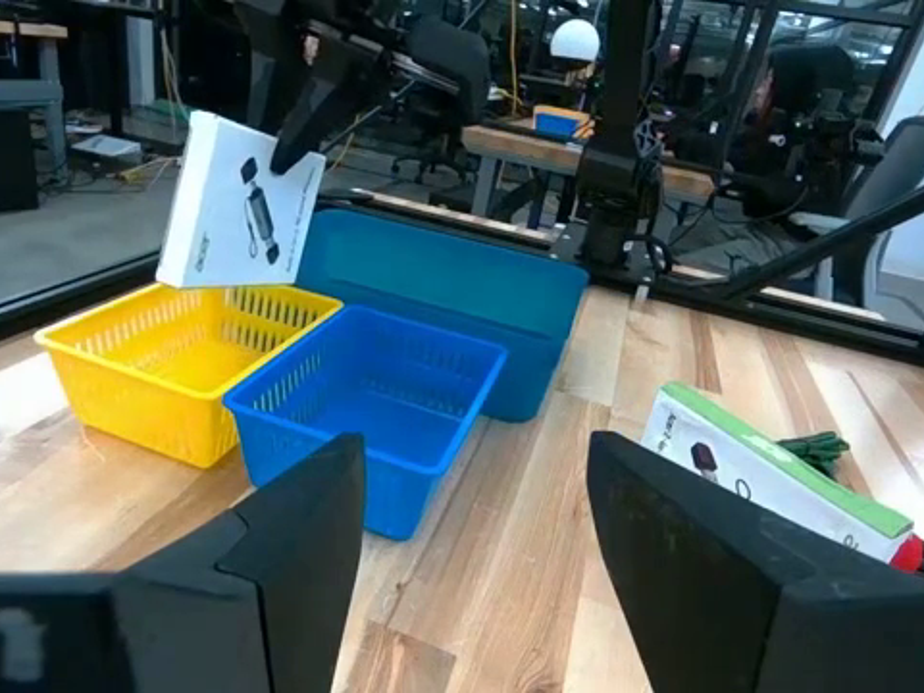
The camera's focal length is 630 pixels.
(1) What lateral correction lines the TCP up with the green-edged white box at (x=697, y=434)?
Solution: Close to 12.0 cm to the right.
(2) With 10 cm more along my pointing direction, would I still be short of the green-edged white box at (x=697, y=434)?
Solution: yes
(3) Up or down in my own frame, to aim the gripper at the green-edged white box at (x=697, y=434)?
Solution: It's down in the gripper's frame.
